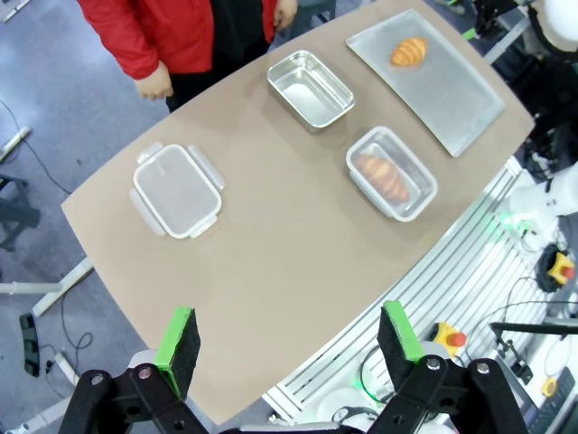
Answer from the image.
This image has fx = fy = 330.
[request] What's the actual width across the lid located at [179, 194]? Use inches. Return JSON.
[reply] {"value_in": 5.3}
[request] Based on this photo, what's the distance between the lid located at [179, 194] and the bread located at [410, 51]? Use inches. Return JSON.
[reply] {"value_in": 26.4}
